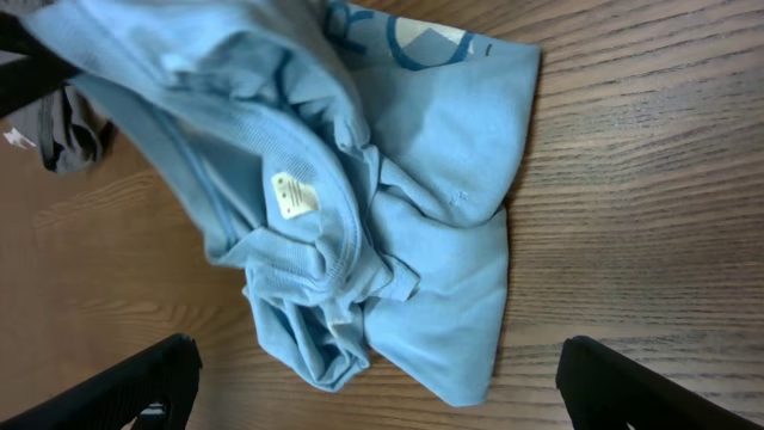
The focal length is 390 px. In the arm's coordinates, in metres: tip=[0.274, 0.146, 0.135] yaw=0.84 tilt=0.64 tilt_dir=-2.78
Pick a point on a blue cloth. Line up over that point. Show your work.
Blue cloth: pixel (353, 266)
Going straight down, the gripper lands at: (523, 245)
Gap right in the picture ≈ -0.079 m
Gap up in the picture ≈ -0.013 m
Picture right, in the arm's axes = (cos(yaw), sin(yaw)) = (cos(0.84), sin(0.84)) = (0.667, 0.745)
Picture up, in the arm's axes = (-sin(yaw), cos(yaw)) = (-0.745, 0.667)
Move = gap right × picture right + gap up × picture up = -0.079 × (0.667, 0.745) + (-0.013) × (-0.745, 0.667) = (-0.043, -0.068) m
Goal = tip + move = (0.274, 0.146) + (-0.043, -0.068) = (0.231, 0.078) m
Distance to move = √((-0.043)² + (-0.068)²) = 0.080 m
Lined up before moving (within 0.02 m)? 0.080 ≥ 0.02, so no
